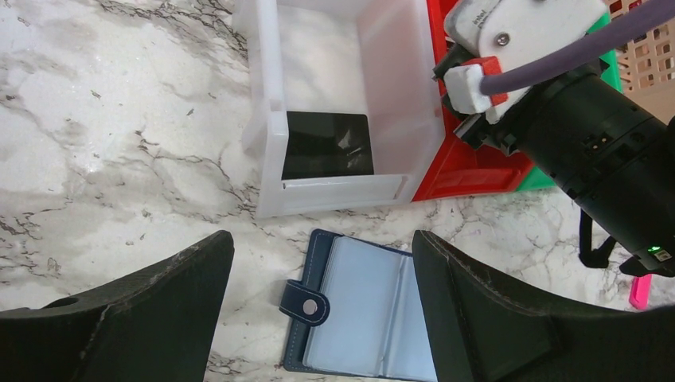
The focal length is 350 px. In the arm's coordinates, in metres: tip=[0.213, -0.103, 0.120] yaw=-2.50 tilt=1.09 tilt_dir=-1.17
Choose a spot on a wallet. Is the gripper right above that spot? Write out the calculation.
Wallet: at (353, 305)
Where the gripper would land: (263, 244)
Offset right in the image ≈ 0.069 m
Offset up in the image ≈ -0.046 m
Image right, in the arm's axes = (cos(yaw), sin(yaw)) = (cos(-2.50), sin(-2.50)) = (-0.801, -0.598)
Image up, in the arm's axes = (-sin(yaw), cos(yaw)) = (0.598, -0.801)
Move = offset right · image right + offset up · image up = 0.069 · (-0.801, -0.598) + (-0.046) · (0.598, -0.801) = (-0.083, -0.004) m
Target = tip + move = (0.213, -0.103) + (-0.083, -0.004) = (0.130, -0.107) m
Distance to move = √((-0.083)² + (-0.004)²) = 0.083 m
Lined up (within 0.02 m)? 0.083 ≥ 0.02, so no
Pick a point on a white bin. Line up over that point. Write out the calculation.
White bin: at (341, 52)
Where the gripper would land: (263, 244)
Offset right in the image ≈ 0.059 m
Offset up in the image ≈ 0.163 m
Image right, in the arm's axes = (cos(yaw), sin(yaw)) = (cos(-2.50), sin(-2.50)) = (-0.801, -0.598)
Image up, in the arm's axes = (-sin(yaw), cos(yaw)) = (0.598, -0.801)
Move = offset right · image right + offset up · image up = 0.059 · (-0.801, -0.598) + 0.163 · (0.598, -0.801) = (0.050, -0.166) m
Target = tip + move = (0.213, -0.103) + (0.050, -0.166) = (0.263, -0.269) m
Distance to move = √(0.050² + (-0.166)²) = 0.173 m
Lined up to begin with (within 0.02 m)? 0.173 ≥ 0.02, so no
